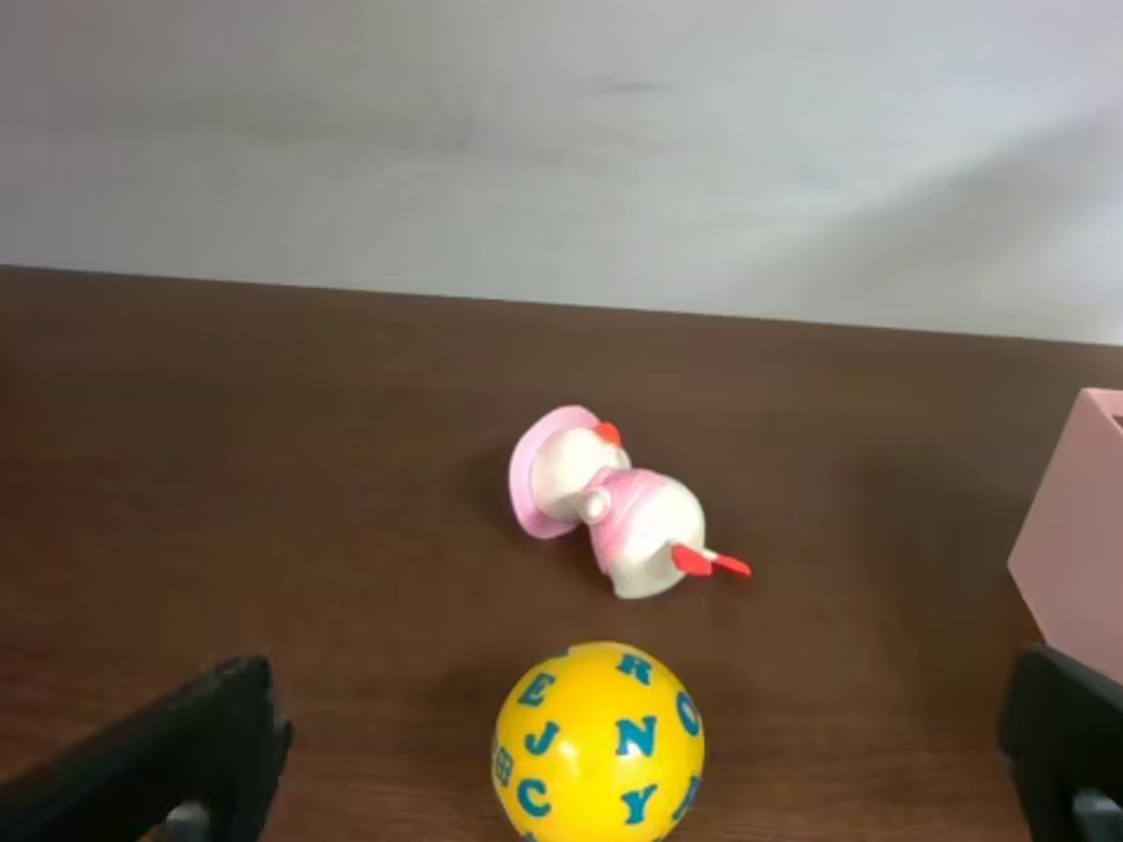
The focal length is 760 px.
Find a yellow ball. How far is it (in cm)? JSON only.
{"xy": [597, 740], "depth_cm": 21.9}
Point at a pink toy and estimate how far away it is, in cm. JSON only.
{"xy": [579, 482], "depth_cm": 35.1}
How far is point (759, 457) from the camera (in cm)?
45.2
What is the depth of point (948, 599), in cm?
35.8
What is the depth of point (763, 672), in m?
0.314
